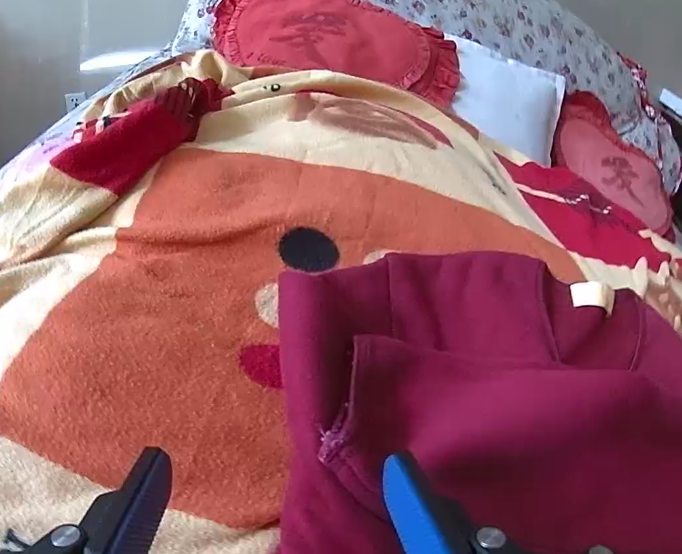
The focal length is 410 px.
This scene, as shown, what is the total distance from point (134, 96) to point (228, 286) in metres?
0.321

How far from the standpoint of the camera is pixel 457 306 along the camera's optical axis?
221mm

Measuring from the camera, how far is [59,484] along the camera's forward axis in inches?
4.77

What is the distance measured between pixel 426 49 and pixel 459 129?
29.4 cm

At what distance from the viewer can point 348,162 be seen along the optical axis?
0.985 feet

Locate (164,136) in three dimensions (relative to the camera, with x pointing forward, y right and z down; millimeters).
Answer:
(273, -126, -111)

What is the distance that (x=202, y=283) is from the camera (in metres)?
0.217

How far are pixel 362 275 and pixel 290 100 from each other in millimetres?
236

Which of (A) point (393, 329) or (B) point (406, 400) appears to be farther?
(A) point (393, 329)

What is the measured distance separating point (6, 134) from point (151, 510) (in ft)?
5.576

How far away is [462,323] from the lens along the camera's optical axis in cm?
21.5

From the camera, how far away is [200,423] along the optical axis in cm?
16.5

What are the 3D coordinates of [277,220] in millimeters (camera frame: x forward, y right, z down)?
(241, -37, -35)

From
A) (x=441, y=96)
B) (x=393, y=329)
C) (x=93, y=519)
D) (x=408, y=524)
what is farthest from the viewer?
(x=441, y=96)

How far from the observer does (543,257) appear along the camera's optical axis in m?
0.288

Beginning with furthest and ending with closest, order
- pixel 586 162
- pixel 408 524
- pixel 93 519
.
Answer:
pixel 586 162 → pixel 408 524 → pixel 93 519

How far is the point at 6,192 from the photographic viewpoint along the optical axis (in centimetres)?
21.7

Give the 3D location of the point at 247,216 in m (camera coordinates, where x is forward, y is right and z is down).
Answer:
(0.240, -0.055, -0.037)

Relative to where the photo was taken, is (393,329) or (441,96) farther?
(441,96)

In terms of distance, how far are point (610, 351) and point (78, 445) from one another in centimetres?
31.5

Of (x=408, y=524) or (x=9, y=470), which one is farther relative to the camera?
(x=9, y=470)

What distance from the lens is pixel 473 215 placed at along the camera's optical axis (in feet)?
0.962

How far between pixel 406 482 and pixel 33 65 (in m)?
1.571
